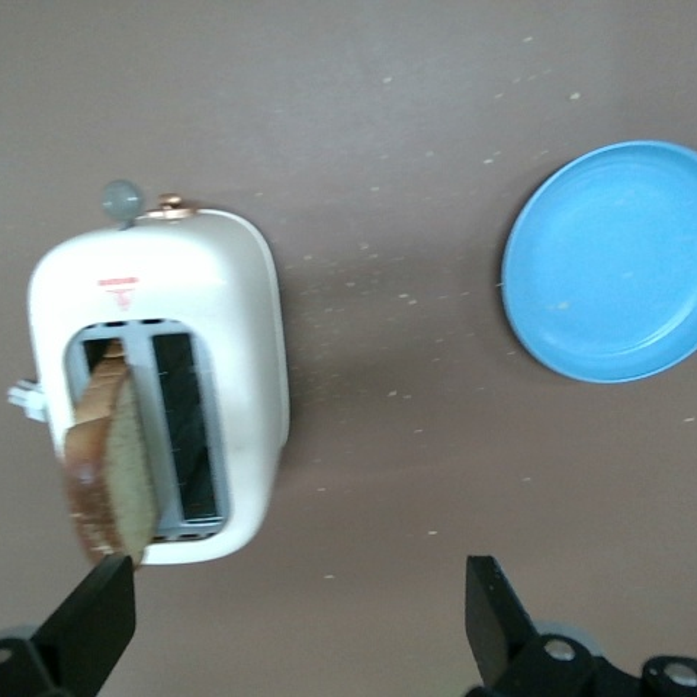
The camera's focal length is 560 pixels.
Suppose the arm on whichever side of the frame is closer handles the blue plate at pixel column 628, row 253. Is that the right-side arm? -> Yes
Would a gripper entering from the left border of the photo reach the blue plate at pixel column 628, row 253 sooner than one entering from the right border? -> No
